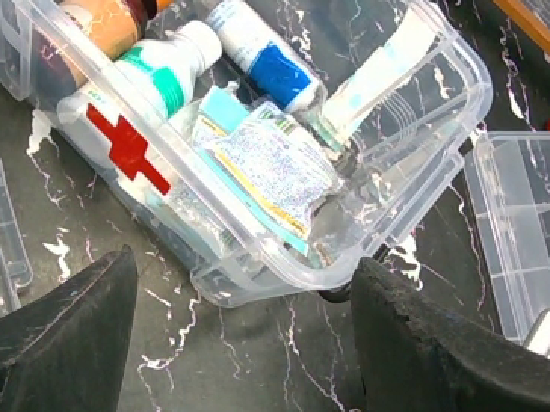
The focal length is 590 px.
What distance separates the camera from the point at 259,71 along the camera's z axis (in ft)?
1.211

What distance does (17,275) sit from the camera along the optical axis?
0.303m

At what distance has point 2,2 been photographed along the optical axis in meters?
0.244

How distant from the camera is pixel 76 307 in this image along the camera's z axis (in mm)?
105

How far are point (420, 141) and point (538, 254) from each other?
20.4 cm

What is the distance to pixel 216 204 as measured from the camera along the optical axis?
9.50 inches

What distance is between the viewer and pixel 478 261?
0.434m

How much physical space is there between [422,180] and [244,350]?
0.487 ft

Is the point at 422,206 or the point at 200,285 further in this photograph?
the point at 200,285

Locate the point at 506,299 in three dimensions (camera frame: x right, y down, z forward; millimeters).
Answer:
(166, 67, 433)

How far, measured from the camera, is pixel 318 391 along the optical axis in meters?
0.359

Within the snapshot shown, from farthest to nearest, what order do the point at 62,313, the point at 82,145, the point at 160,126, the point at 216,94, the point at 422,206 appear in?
the point at 216,94 → the point at 82,145 → the point at 422,206 → the point at 160,126 → the point at 62,313

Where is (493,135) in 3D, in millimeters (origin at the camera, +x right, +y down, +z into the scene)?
(165, -54, 456)

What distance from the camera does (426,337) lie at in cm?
9.3

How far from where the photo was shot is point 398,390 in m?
0.103

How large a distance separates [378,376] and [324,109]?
284mm

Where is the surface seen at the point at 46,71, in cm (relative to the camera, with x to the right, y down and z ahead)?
(-11.0, -6.5, 27.9)

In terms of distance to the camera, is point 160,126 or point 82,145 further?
point 82,145

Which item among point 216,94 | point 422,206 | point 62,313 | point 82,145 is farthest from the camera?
point 216,94

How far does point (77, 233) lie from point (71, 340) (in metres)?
0.242

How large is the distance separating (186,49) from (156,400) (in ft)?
0.651

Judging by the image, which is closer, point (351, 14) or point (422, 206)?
point (422, 206)
